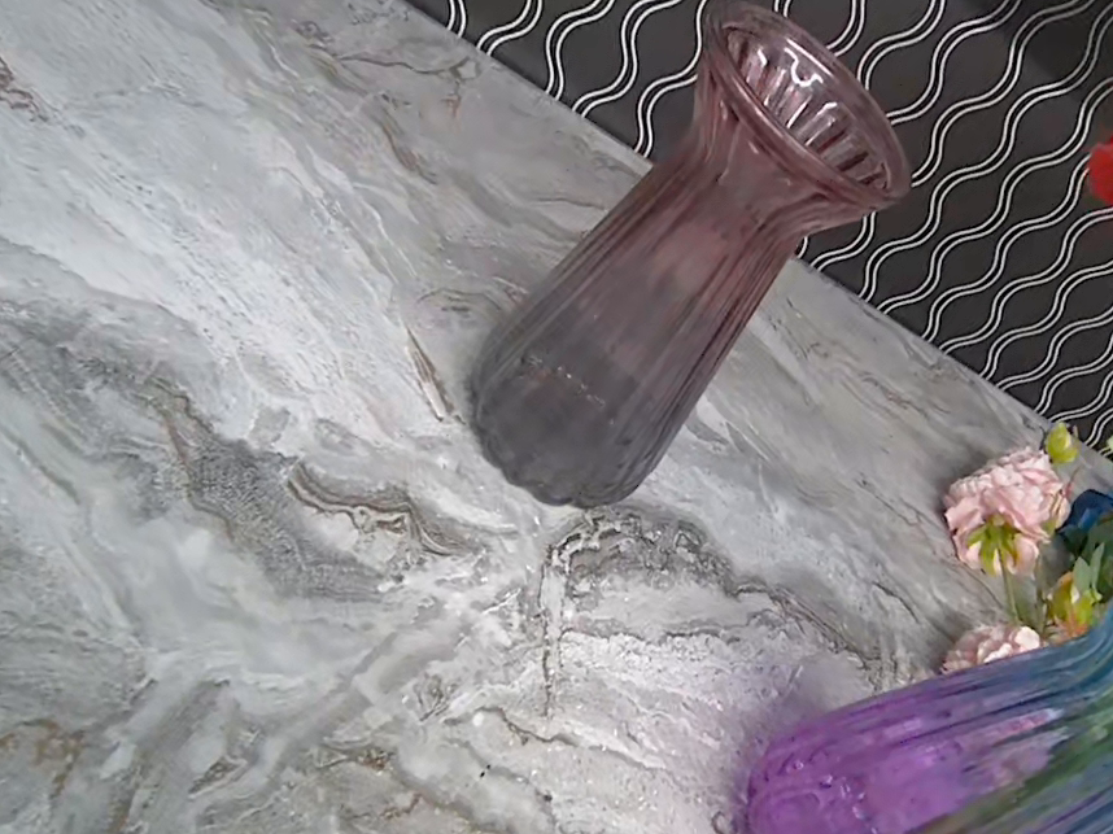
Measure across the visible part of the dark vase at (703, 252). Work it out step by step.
True span ~ 22.7 cm
Edge pixels: (538, 499), (836, 57)
Apparent span = sqrt((836 - 538)**2 + (499 - 57)**2) = 533 px
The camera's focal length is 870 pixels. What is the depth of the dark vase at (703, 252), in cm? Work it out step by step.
Distance from the camera = focal length * true span / apparent span = 870 * 22.7 / 533 = 37.1 cm
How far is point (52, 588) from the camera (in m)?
0.29
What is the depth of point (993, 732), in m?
0.31
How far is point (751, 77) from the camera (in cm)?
34.0
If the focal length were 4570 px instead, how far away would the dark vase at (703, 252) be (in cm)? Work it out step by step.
Distance from the camera = focal length * true span / apparent span = 4570 * 22.7 / 533 = 194.6 cm
